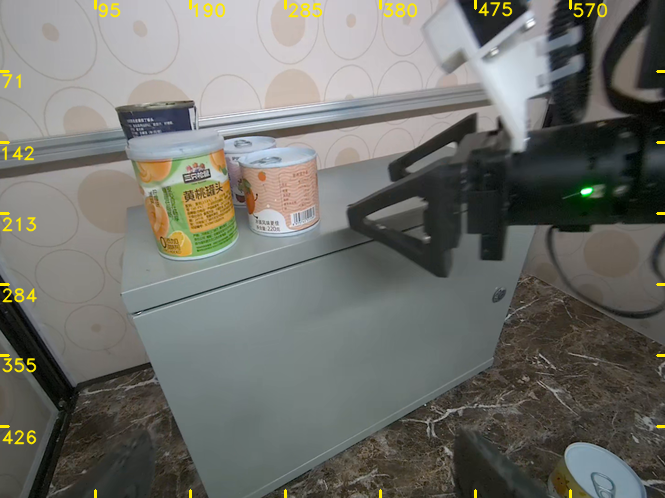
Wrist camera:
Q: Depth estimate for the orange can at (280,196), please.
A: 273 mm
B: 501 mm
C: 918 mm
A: A
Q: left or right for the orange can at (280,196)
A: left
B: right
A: A
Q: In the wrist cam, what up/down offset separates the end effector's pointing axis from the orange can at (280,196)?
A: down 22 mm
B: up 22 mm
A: B
